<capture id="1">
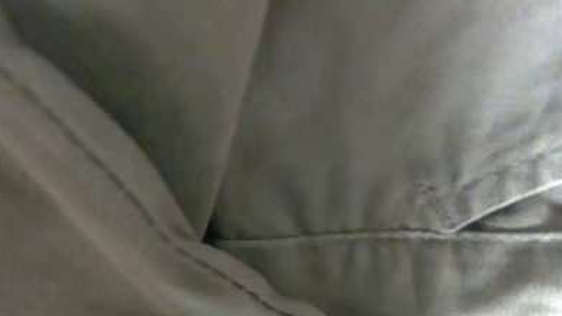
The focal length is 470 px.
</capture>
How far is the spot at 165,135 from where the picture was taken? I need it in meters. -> 0.094 m
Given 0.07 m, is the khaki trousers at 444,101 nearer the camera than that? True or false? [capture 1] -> false
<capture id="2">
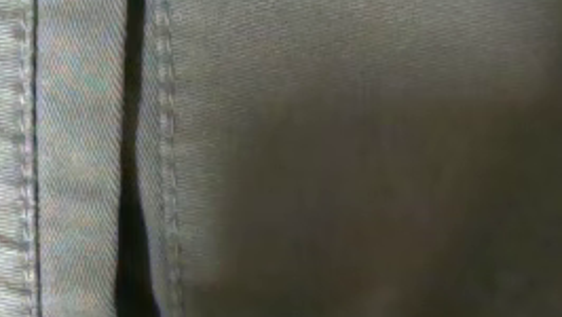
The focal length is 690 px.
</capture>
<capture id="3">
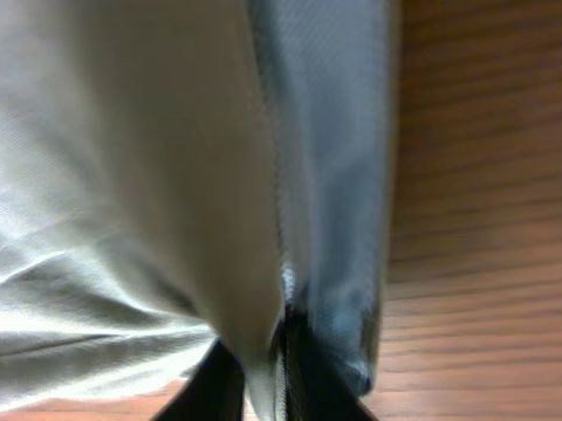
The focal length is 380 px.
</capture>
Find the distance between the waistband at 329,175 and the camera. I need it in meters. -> 0.078 m
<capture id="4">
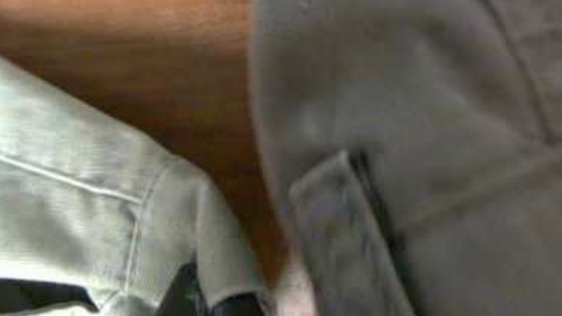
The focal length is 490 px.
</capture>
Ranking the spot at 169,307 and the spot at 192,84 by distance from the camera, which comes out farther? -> the spot at 192,84
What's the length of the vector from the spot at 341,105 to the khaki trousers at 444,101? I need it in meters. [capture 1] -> 0.020 m
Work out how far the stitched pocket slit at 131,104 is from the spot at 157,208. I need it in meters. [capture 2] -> 0.013 m
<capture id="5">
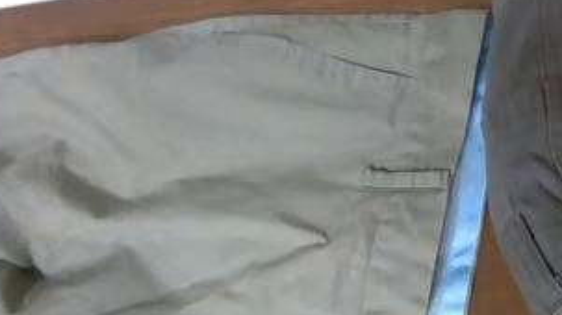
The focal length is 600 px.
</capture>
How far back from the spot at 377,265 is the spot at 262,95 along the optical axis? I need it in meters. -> 0.067 m
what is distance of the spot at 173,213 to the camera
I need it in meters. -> 0.410 m
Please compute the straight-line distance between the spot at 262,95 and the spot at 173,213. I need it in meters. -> 0.098 m
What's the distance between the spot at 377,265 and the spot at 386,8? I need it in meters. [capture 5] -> 0.169 m
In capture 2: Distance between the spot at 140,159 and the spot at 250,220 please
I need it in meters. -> 0.015 m
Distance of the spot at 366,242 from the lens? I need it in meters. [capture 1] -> 0.097 m
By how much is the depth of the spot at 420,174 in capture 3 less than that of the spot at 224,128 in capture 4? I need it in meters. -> 0.066 m
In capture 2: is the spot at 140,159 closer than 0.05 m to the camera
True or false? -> false
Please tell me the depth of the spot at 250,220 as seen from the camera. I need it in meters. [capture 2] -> 0.085 m
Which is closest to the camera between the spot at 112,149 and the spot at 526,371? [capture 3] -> the spot at 112,149
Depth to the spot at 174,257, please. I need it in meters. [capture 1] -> 0.095 m
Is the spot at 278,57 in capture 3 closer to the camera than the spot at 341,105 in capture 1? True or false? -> true
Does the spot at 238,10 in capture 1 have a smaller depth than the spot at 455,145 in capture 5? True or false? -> true
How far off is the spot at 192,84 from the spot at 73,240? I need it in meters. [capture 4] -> 0.057 m
